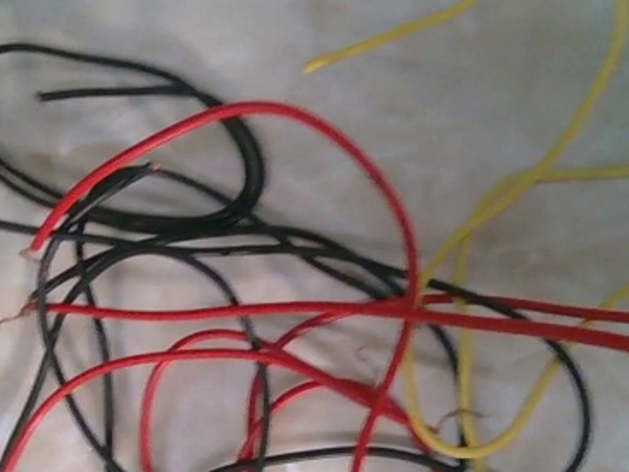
What's the camera depth reading for point (440, 26)? [centimetres] A rough figure will do. Leave out the unit.
Answer:
24
Estimate how far from the lens point (579, 212) is. [centimetres] A rough figure will do. Leave out the unit.
Answer:
23
Distance, point (378, 86) to point (311, 204)? [centimetres] A rough figure will do. Leave out the unit.
Answer:
5
What's the camera's distance to point (378, 86)? [centimetres] A rough figure will do. Leave out the unit.
Answer:
24
